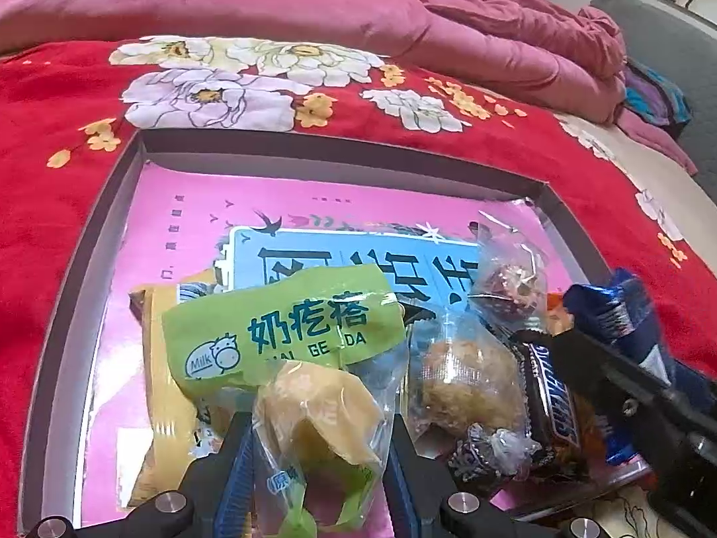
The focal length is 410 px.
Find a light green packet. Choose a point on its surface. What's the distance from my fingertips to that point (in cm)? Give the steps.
Where the fingertips would meet: pixel (321, 426), depth ≈ 13.1 cm
Light green packet: pixel (328, 315), depth ≈ 12.2 cm
Forward = object depth − fingertip depth = 12.2 − 13.1 = -0.9 cm
Right of the fingertips ≈ 0.2 cm
Down from the fingertips ≈ -3.6 cm
Total distance = √(forward² + right² + down²) = √((-0.9)² + 0.2² + (-3.6)²) = 3.7 cm
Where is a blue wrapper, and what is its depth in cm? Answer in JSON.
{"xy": [618, 315], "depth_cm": 11.0}
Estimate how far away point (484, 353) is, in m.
0.151
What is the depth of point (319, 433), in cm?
9.7
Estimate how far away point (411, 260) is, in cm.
22.6
